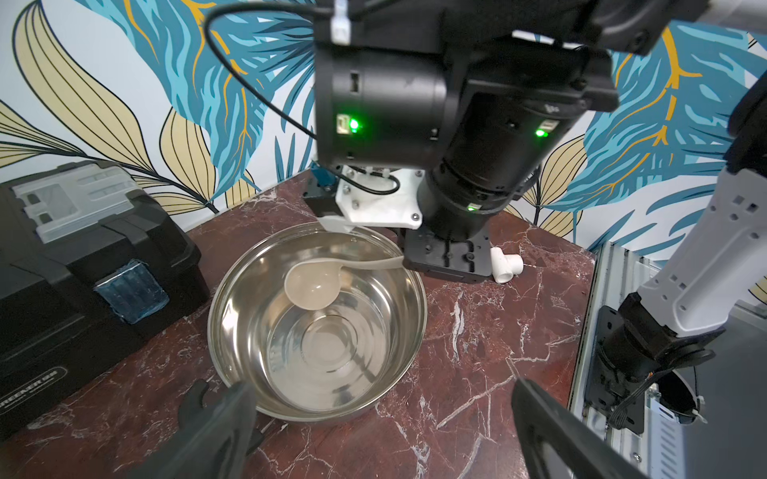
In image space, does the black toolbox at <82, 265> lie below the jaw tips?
no
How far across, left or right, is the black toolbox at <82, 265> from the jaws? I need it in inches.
12.6 inches left
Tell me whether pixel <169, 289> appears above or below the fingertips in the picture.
above
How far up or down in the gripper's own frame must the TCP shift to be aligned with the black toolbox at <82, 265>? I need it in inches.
2.5 inches down
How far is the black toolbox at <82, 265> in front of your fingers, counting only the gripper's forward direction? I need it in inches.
around 7.1 inches
